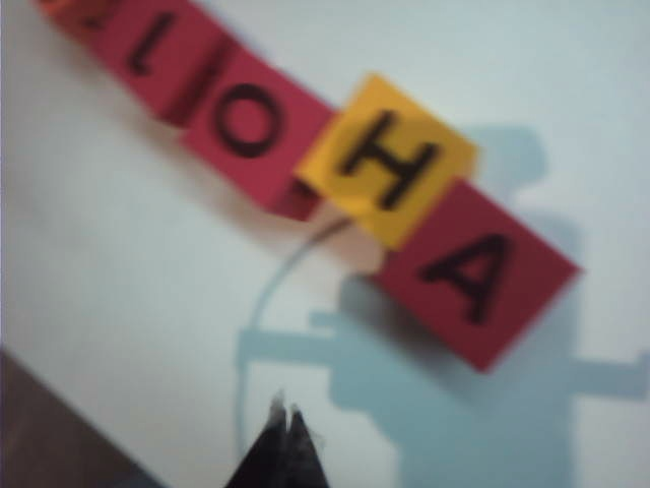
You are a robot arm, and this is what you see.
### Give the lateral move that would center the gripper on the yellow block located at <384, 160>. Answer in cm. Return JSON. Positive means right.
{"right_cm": 2.7}

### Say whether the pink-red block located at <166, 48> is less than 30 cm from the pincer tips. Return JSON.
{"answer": true}

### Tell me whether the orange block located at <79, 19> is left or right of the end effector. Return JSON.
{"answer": "left"}

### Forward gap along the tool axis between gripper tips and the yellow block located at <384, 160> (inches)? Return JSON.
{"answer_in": 3.9}

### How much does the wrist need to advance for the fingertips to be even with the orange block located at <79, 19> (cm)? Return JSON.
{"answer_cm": 17.9}

